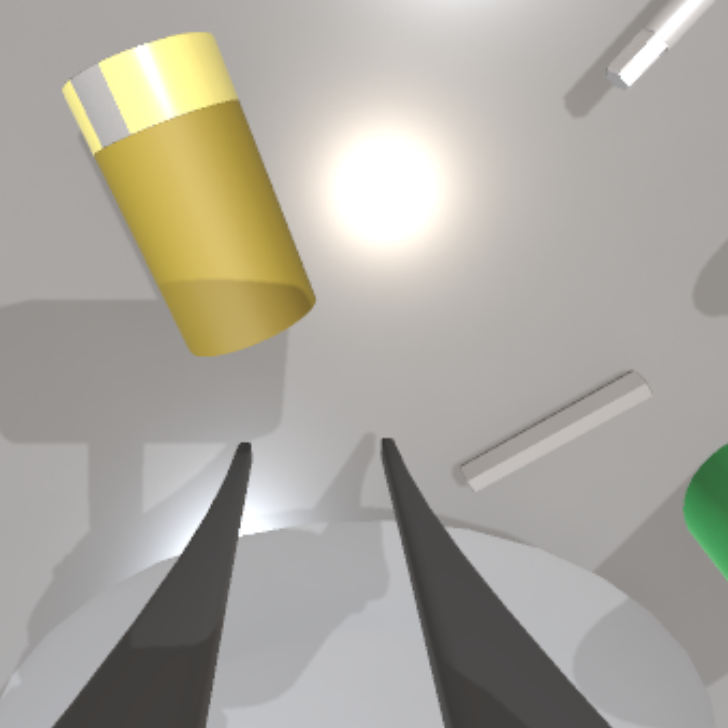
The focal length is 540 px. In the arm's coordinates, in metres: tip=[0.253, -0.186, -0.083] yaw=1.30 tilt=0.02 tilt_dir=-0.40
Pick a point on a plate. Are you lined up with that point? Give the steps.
Plate: at (361, 683)
Going straight down, the gripper lands at: (315, 427)
Gap right in the image ≈ 0.014 m
Gap up in the image ≈ -0.102 m
Image right, in the arm's axes = (cos(yaw), sin(yaw)) = (cos(1.30), sin(1.30)) = (0.267, 0.964)
Image up, in the arm's axes = (-sin(yaw), cos(yaw)) = (-0.964, 0.267)
Move = gap right * image right + gap up * image up = 0.014 * (0.267, 0.964) + (-0.102) * (-0.964, 0.267) = (0.102, -0.014) m
New position = tip + move = (0.253, -0.186) + (0.102, -0.014) = (0.355, -0.200) m
Length of the move = sqrt(0.102^2 + (-0.014)^2) = 0.103 m
Lined up (within 0.02 m)? 0.103 >= 0.02, so no
